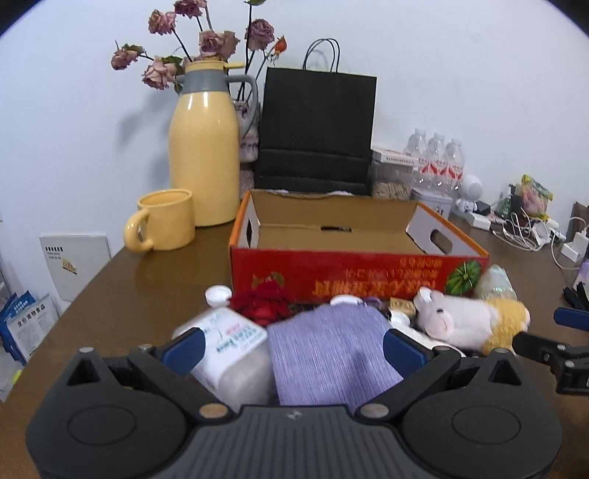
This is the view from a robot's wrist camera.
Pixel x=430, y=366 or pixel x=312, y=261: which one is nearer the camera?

Pixel x=430, y=366.

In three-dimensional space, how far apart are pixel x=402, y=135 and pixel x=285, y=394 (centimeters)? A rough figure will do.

~73 centimetres.

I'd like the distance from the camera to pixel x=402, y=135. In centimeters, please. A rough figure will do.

~66 centimetres.

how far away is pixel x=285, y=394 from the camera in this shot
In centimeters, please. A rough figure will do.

~17 centimetres.

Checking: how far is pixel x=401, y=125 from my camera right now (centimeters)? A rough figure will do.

~64 centimetres.

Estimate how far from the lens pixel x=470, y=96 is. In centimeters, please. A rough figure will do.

~57 centimetres.

